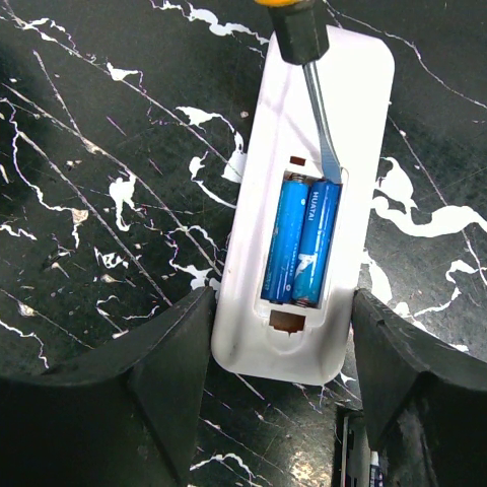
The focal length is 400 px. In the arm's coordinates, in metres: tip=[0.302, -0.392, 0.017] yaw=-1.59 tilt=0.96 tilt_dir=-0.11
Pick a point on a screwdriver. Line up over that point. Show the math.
Screwdriver: pixel (299, 25)
Where the gripper would land: (281, 298)
Offset right in the image: about -0.003 m
Offset up in the image: about 0.069 m
Image right, in the arm's axes = (cos(yaw), sin(yaw)) = (cos(-1.59), sin(-1.59)) = (-0.019, -1.000)
Image up, in the arm's axes = (-sin(yaw), cos(yaw)) = (1.000, -0.019)
Move = offset right * image right + offset up * image up = -0.003 * (-0.019, -1.000) + 0.069 * (1.000, -0.019) = (0.069, 0.002) m
New position = tip + move = (0.302, -0.392) + (0.069, 0.002) = (0.371, -0.390) m
Distance to move = sqrt(0.069^2 + 0.002^2) = 0.069 m
Lined up before moving (within 0.02 m)? 0.069 >= 0.02, so no
